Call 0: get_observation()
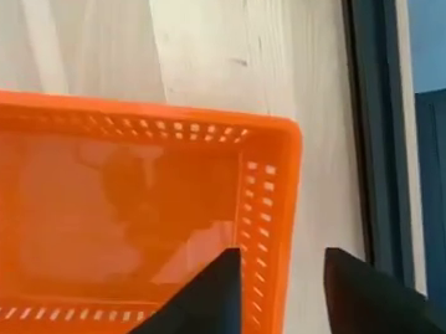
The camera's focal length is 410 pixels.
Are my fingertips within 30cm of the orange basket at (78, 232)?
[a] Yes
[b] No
[a] Yes
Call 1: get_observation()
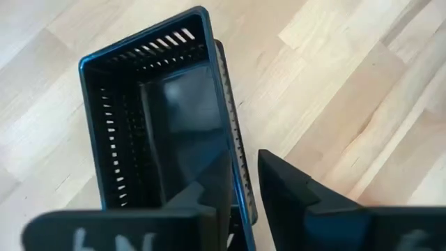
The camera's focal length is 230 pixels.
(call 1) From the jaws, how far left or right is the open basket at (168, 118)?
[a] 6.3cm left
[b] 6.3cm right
[a] 6.3cm left
